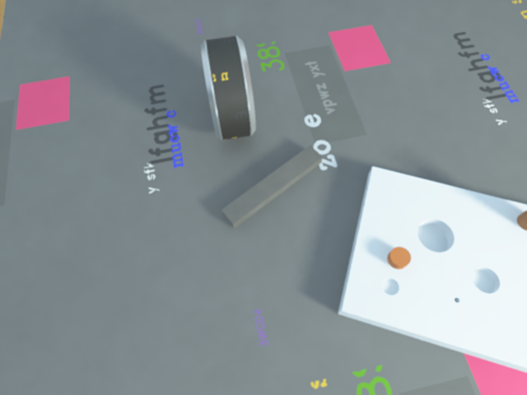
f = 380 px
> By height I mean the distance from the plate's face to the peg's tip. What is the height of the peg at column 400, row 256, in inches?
about 0.3 in
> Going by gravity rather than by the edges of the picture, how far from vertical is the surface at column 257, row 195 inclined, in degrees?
about 90°
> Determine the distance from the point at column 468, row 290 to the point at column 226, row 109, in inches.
about 9.0 in
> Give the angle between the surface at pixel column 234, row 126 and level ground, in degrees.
about 87°
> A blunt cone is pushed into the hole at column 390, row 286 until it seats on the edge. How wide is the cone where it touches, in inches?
about 0.5 in
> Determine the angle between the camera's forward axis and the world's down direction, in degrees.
about 26°
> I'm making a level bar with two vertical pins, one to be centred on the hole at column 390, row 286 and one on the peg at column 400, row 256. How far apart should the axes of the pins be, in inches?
about 0.9 in
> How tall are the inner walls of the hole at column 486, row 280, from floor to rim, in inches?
about 0.3 in
